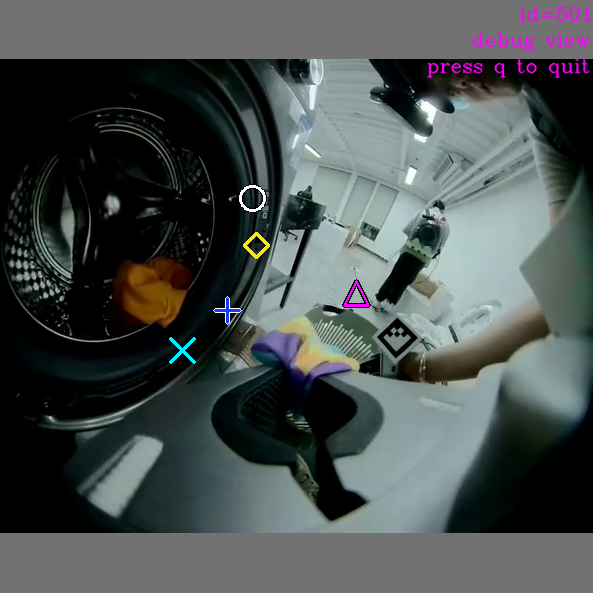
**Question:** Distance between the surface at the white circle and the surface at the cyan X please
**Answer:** About 29.9cm

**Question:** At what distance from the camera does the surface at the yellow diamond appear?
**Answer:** About 26.7cm

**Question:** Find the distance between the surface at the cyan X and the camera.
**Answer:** About 21.5cm

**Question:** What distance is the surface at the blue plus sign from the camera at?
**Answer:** About 29.3cm

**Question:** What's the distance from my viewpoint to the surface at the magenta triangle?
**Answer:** About 191.9cm

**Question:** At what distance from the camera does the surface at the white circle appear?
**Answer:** About 18.6cm

